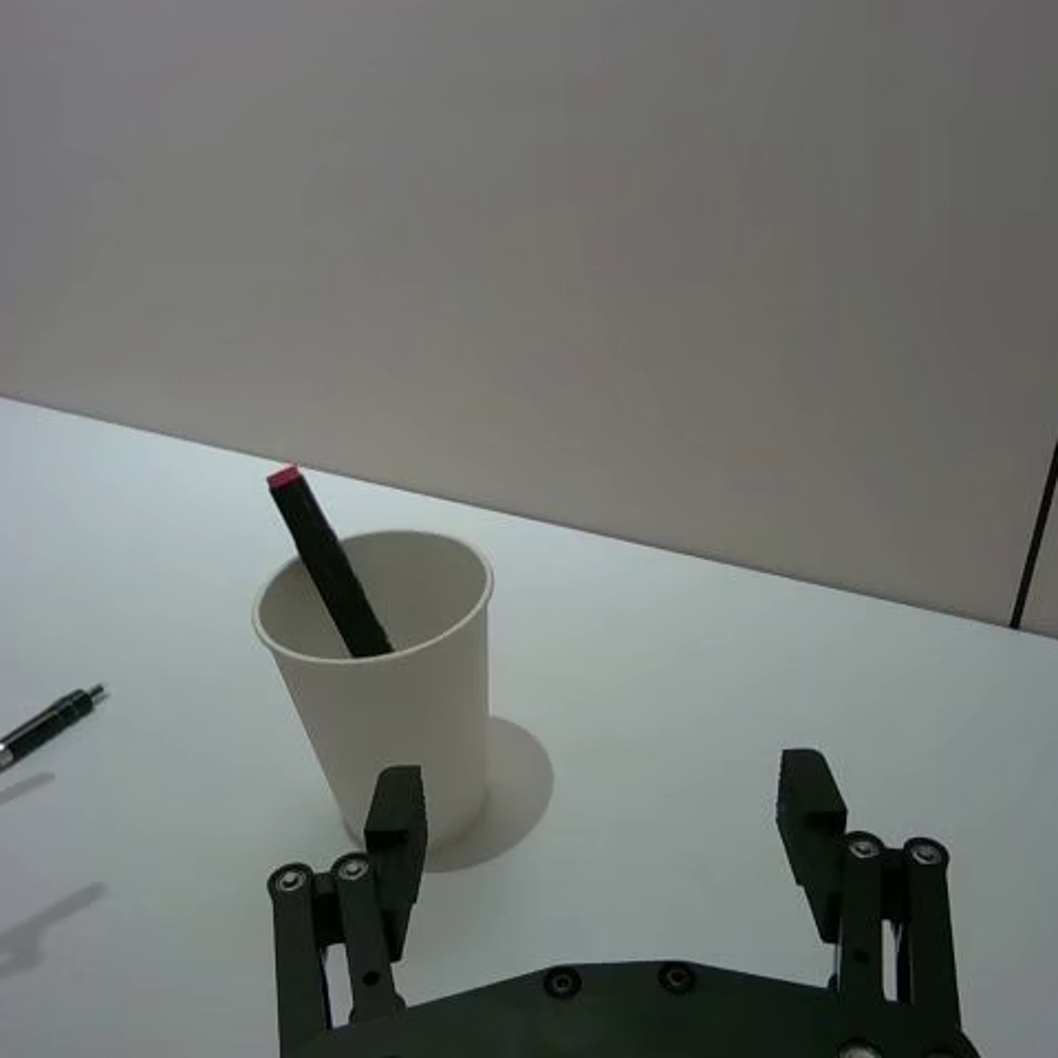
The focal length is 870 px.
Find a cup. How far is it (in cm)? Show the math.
Location: (404, 706)
Opposite edges: (285, 685), (485, 691)
Span in the image = √((485 - 285)² + (691 - 685)²) = 200 px
Physical span ≈ 7.4 cm
Distance from the camera = focal length × physical span / span in the image = 870 × 7.4 / 200 = 32.2 cm
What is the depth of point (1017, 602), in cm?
46.3
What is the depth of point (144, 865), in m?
0.368
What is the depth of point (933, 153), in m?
0.381
